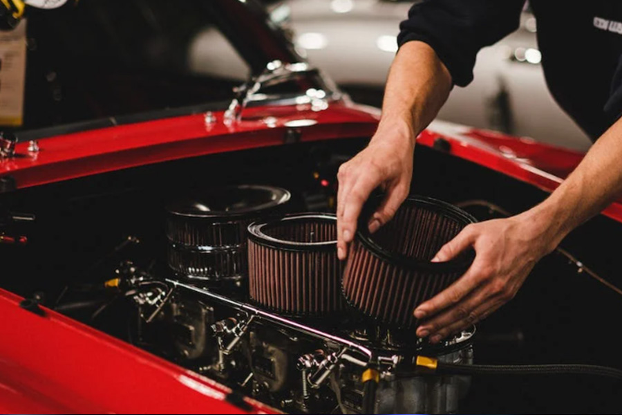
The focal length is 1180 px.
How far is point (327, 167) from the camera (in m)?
1.767
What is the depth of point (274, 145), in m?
1.761
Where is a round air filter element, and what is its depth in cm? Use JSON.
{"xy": [403, 260], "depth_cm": 126.7}
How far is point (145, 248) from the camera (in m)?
1.717
